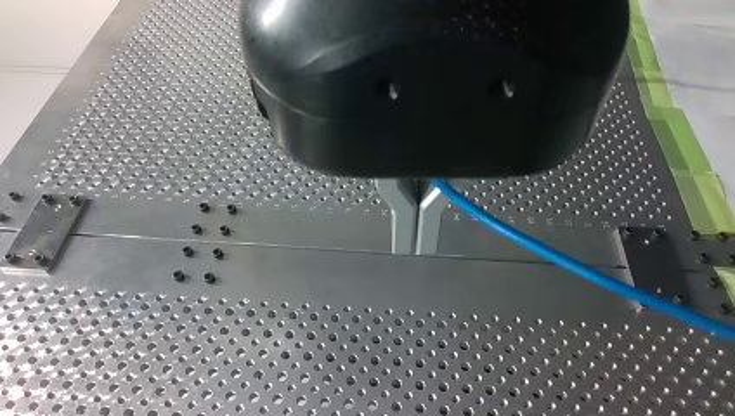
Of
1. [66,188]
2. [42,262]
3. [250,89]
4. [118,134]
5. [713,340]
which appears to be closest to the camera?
[713,340]

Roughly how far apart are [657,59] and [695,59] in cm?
6.2

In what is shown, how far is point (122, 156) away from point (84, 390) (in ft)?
0.95

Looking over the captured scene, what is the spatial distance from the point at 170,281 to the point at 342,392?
0.671 feet

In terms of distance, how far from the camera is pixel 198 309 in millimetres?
498

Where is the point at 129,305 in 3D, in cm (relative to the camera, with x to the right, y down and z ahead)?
(-23.1, 7.7, 49.9)

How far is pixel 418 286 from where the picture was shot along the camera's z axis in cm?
51.7

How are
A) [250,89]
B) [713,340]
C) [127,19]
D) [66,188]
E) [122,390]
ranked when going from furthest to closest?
[127,19], [250,89], [66,188], [713,340], [122,390]

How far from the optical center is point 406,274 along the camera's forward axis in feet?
1.73

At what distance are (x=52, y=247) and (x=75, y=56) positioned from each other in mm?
377

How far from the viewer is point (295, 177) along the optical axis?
2.003 feet

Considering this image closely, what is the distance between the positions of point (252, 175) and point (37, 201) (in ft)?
0.75

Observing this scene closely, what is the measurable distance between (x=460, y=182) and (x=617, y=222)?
0.17 metres

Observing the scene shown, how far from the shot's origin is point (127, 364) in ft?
1.52

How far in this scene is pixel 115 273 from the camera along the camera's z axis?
52.2cm

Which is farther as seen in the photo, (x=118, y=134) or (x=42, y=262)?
(x=118, y=134)

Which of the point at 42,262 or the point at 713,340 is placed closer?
the point at 713,340

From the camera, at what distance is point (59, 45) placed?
79.5cm

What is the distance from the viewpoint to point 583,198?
595 mm

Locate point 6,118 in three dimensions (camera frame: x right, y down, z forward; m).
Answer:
(-0.481, -0.138, 0.690)

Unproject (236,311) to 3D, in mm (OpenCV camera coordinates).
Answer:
(-129, 82, 497)

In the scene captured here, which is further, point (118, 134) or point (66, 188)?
point (118, 134)

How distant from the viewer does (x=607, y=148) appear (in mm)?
649
